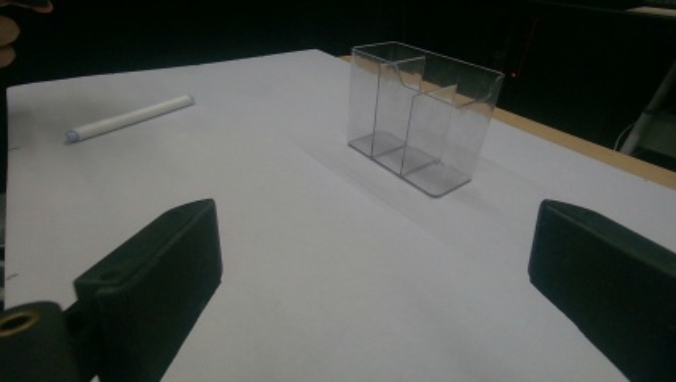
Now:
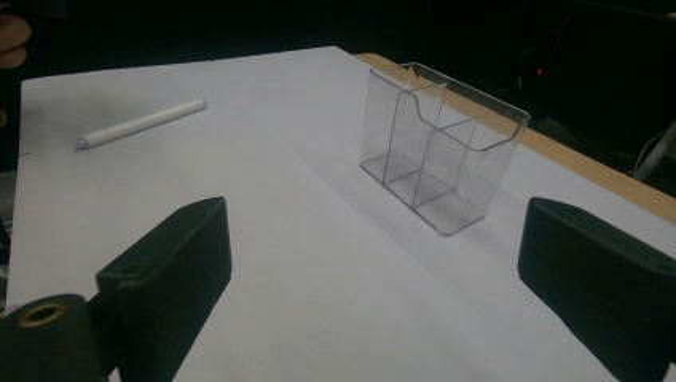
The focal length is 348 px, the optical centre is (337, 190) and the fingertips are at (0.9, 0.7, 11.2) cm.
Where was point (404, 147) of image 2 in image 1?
[388, 123]
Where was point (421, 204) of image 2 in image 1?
[409, 172]
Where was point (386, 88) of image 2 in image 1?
[368, 63]
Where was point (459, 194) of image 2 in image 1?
[445, 163]
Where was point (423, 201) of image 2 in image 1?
[410, 170]
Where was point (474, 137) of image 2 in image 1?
[455, 97]
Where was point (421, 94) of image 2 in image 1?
[402, 69]
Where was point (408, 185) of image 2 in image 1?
[395, 157]
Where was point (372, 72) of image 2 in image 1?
[354, 52]
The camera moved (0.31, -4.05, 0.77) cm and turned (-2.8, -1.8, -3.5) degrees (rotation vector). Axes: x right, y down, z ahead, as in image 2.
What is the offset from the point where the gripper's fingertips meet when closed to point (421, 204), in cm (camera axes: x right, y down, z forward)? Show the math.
Same point in image 1: (409, 172)
Lens distortion: small
With the camera's turn undone = (409, 172) rotated by (2.8, 1.8, 3.5) degrees = (422, 160)
Parallax in y = 160 - 204 = -44 px
Pixels from centre = 160 - 190 = -30 px
Depth = (focal length · move down - pixels from centre · move ahead) / parallax = (348 · (-4.05) - (-30) · 0.77) / (-44) = (-1409.4 - (-23.1)) / (-44) = -1386.3 / (-44) = 31.5 cm
Right of the camera = (x - centre x) · depth / focal length = (421 - 337) · 31.5 / 348 = 7.6 cm
Down from the camera = (y - centre y) · depth / focal length = (204 - 190) · 31.5 / 348 = 1.3 cm
From the fingertips = (right, down, depth) - fingertips = (7.6, 1.3, 31.5) - (0.9, 0.7, 11.2) = (6.7, 0.6, 20.3) cm
Would closing now pinch that exact spot? no
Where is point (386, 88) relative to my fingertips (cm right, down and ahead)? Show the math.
Same point in image 1: (368, 63)
Lens distortion: small
With the camera's turn undone = (368, 63) rotated by (2.8, 1.8, 3.5) degrees = (388, 45)
Parallax in y = 45 - 88 = -43 px
Pixels from centre = 45 - 190 = -145 px
Depth = (focal length · move down - pixels from centre · move ahead) / parallax = (348 · (-4.05) - (-145) · 0.77) / (-43) = (-1409.4 - (-111.65)) / (-43) = -1297.75 / (-43) = 30.2 cm
Right of the camera = (x - centre x) · depth / focal length = (386 - 337) · 30.2 / 348 = 4.3 cm
Down from the camera = (y - centre y) · depth / focal length = (88 - 190) · 30.2 / 348 = -8.9 cm
From the fingertips = (right, down, depth) - fingertips = (4.3, -8.9, 30.2) - (0.9, 0.7, 11.2) = (3.4, -9.6, 19.0) cm
Would closing now pinch that exact spot? no
